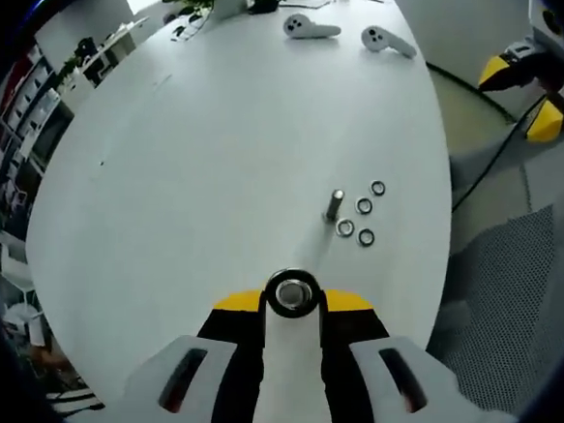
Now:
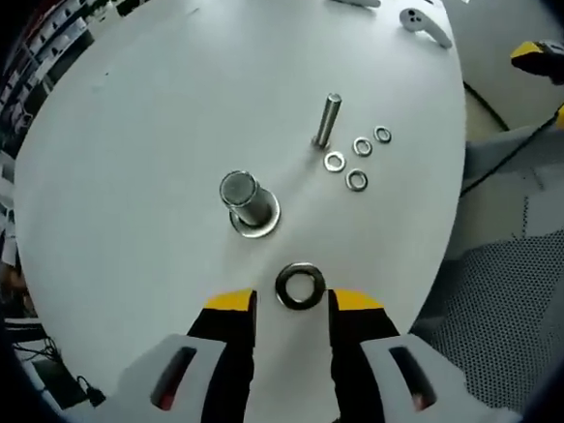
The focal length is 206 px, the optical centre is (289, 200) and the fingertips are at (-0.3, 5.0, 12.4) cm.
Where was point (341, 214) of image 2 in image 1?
[358, 268]
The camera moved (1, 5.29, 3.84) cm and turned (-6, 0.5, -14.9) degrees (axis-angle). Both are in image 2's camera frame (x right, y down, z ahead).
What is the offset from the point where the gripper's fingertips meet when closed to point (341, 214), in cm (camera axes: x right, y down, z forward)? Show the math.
Match in image 1: (358, 268)
Lens distortion: too large to triangulate
Depth ≈ 15.9 cm
Right of the camera = (x - centre x) · depth / focal length = (341 - 289) · 15.9 / 206 = 4.0 cm
Down from the camera = (y - centre y) · depth / focal length = (214 - 200) · 15.9 / 206 = 1.1 cm
Offset = (right, down, depth) - fingertips = (4.0, 1.1, 15.9) - (-0.3, 5.0, 12.4) = (4.3, -3.9, 3.5) cm
If I closed now, would that point be between the fingertips? no
